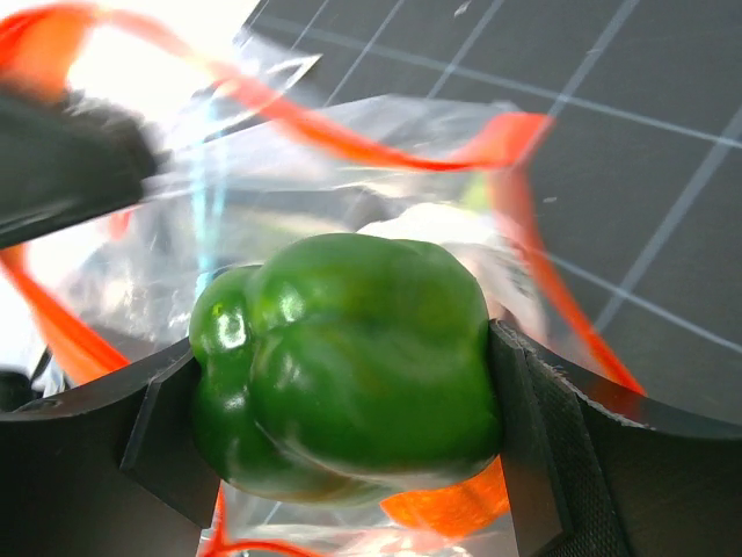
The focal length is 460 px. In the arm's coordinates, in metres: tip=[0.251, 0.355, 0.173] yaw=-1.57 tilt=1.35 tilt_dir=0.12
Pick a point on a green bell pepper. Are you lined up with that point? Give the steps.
Green bell pepper: at (348, 360)
Where the gripper would land if lowered straight down: (364, 332)
Gap right in the picture ~ 0.024 m (measured parallel to the ground, though from here the point appears left of the landing spot)
Gap up in the picture ~ -0.024 m
Picture right, in the arm's axes = (cos(yaw), sin(yaw)) = (cos(-1.57), sin(-1.57)) = (0.001, -1.000)
Picture up, in the arm's axes = (-sin(yaw), cos(yaw)) = (1.000, 0.001)
Move = gap right * picture right + gap up * picture up = 0.024 * (0.001, -1.000) + (-0.024) * (1.000, 0.001) = (-0.024, -0.024) m
New position = tip + move = (0.251, 0.355) + (-0.024, -0.024) = (0.227, 0.331) m
Distance to move = sqrt((-0.024)**2 + (-0.024)**2) = 0.034 m
Lined up (within 0.02 m)? 0.034 >= 0.02, so no
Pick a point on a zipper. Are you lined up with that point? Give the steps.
Zipper: at (348, 149)
Where the gripper would land if lowered straight down: (364, 332)
Gap right in the picture ~ -0.098 m
Gap up in the picture ~ 0.227 m
Picture right, in the arm's axes = (cos(yaw), sin(yaw)) = (cos(-1.57), sin(-1.57)) = (0.001, -1.000)
Picture up, in the arm's axes = (-sin(yaw), cos(yaw)) = (1.000, 0.001)
Move = gap right * picture right + gap up * picture up = -0.098 * (0.001, -1.000) + 0.227 * (1.000, 0.001) = (0.227, 0.098) m
New position = tip + move = (0.251, 0.355) + (0.227, 0.098) = (0.478, 0.453) m
Distance to move = sqrt(0.227**2 + 0.098**2) = 0.247 m
Lined up (within 0.02 m)? 0.247 >= 0.02, so no
